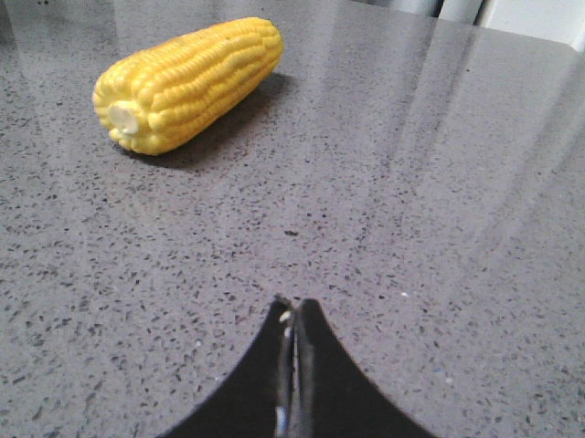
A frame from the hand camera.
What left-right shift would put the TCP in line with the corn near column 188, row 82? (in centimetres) The left/right displacement of the corn near column 188, row 82 relative to the tool tip is 5.2 centimetres left.
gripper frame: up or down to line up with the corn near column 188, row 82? In the end effector's frame, the vertical direction toward the corn near column 188, row 82 is up.
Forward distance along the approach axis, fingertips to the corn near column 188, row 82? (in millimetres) Along the tool axis, the corn near column 188, row 82 sits beyond the tool tip by 134 millimetres.
